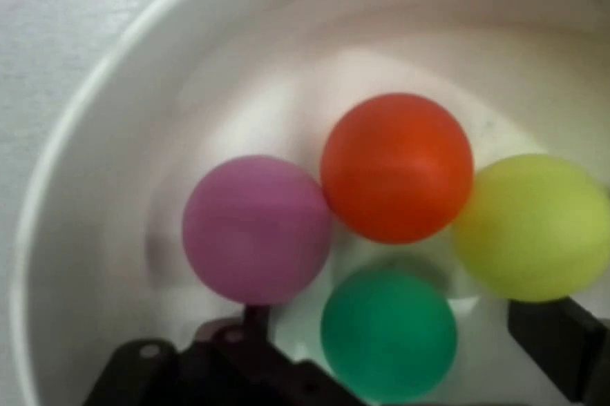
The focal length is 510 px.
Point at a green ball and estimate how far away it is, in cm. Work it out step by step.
Location: (389, 335)
Endpoints: (321, 347), (454, 316)
Size in pixels = sqrt((454 - 321)^2 + (347 - 316)^2) = 137 px
Actual size: about 3.9 cm
Depth = focal length * actual size / size in pixels = 510 * 3.9 / 137 = 14.5 cm
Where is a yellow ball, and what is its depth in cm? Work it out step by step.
Location: (535, 228)
Endpoints: (534, 154), (534, 302)
Size in pixels = 302 - 154 = 148 px
Actual size: about 3.9 cm
Depth = focal length * actual size / size in pixels = 510 * 3.9 / 148 = 13.4 cm
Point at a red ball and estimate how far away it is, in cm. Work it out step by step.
Location: (396, 168)
Endpoints: (343, 223), (451, 114)
Size in pixels = sqrt((451 - 343)^2 + (223 - 114)^2) = 153 px
Actual size: about 3.8 cm
Depth = focal length * actual size / size in pixels = 510 * 3.8 / 153 = 12.7 cm
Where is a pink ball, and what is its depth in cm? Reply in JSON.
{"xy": [257, 230], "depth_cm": 12.9}
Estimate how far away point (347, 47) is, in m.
0.142
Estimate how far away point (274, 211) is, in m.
0.129
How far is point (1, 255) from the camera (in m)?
0.179
